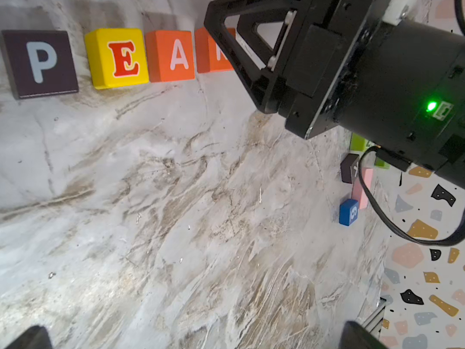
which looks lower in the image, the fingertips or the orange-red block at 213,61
the fingertips
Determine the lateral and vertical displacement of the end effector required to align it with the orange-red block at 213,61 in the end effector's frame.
right by 1.3 centimetres, up by 6.0 centimetres
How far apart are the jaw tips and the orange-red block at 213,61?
17.2 centimetres
